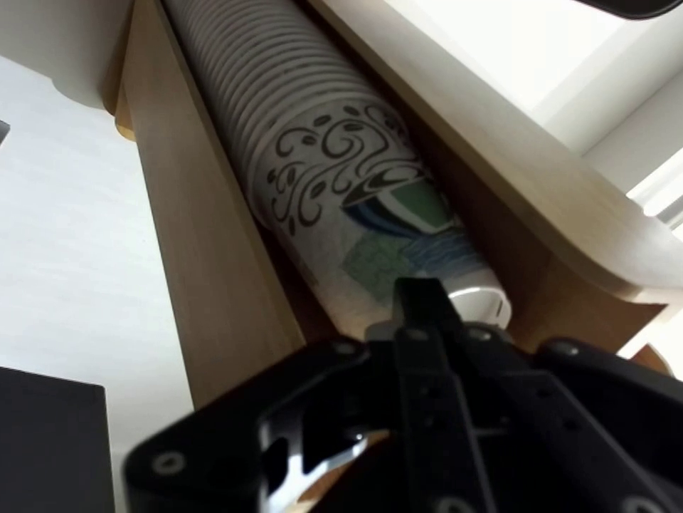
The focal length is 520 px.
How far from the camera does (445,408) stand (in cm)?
9.4

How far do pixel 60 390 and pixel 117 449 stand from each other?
25.2 cm

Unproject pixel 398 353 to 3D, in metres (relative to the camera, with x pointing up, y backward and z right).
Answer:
(-0.022, -0.120, 0.013)

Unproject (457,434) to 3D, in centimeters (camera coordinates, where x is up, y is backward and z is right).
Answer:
(-2.9, -8.7, 1.9)

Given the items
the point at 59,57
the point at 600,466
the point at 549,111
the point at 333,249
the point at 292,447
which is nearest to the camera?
the point at 600,466

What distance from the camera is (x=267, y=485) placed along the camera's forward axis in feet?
0.31

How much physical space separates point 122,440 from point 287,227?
0.86 m

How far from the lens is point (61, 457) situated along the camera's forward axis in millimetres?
671

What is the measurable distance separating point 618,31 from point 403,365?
2.652ft

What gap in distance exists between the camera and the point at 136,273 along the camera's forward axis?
0.67 m

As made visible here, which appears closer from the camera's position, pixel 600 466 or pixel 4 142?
pixel 600 466

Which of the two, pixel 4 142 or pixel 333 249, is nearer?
pixel 333 249

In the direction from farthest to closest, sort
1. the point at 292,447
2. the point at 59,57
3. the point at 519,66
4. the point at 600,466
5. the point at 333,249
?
the point at 519,66, the point at 59,57, the point at 333,249, the point at 292,447, the point at 600,466

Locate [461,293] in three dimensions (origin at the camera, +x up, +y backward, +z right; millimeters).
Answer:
(-13, -183, 42)

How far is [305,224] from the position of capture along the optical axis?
0.714 feet

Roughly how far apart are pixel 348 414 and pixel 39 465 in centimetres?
68.3

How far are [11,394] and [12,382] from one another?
18 mm

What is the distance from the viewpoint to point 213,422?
9.4 centimetres

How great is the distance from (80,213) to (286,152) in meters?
0.44

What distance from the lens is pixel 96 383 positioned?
79.1cm

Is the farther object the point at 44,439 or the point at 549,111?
the point at 549,111

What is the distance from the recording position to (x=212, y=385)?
0.22 meters

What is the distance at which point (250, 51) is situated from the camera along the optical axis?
26.8 centimetres
